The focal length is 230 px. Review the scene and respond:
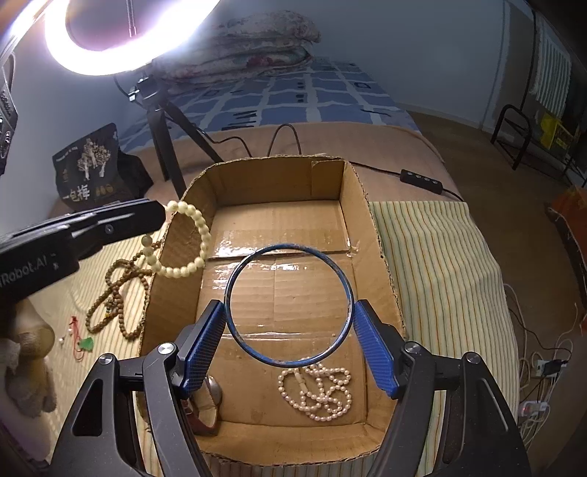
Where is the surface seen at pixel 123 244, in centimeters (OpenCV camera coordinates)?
(-24.2, 0.0, 26.6)

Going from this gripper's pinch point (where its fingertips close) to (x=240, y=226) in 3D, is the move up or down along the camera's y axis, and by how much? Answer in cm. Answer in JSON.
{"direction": "up", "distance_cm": 5.6}

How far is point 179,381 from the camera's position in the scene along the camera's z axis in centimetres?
5.8

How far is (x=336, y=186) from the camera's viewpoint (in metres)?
0.250

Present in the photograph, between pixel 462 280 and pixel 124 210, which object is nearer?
pixel 124 210

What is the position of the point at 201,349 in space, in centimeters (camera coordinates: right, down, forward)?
(-3.5, 4.2, 7.9)

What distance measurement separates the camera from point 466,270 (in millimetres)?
195

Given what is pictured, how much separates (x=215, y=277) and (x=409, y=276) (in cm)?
19.7

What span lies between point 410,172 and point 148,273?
1.254ft

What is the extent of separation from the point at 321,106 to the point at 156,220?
54.4 cm

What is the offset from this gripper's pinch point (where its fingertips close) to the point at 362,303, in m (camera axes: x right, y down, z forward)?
(0.036, -0.006, -0.023)

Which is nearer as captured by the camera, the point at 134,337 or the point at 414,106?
the point at 134,337

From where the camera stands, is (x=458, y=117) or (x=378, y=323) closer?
(x=378, y=323)

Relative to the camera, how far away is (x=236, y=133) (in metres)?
0.420

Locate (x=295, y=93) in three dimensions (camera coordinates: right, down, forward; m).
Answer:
(0.021, -0.476, 0.598)

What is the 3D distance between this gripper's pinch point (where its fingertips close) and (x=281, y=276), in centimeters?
8.6

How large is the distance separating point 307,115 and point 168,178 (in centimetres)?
34.2

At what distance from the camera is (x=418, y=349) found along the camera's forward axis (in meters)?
0.068

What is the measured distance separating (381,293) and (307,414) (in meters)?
0.110

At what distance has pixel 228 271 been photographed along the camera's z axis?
22.2cm

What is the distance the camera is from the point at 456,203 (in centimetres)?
25.1

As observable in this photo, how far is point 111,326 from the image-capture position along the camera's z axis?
0.194m

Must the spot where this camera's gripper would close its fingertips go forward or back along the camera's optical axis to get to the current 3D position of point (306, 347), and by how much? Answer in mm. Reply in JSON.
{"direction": "forward", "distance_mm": 45}

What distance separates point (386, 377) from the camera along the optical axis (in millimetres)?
64

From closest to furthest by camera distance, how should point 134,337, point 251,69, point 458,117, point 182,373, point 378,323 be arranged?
point 182,373
point 378,323
point 134,337
point 251,69
point 458,117

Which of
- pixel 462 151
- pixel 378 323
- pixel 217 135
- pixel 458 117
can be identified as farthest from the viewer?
pixel 458 117

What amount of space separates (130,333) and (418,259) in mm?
321
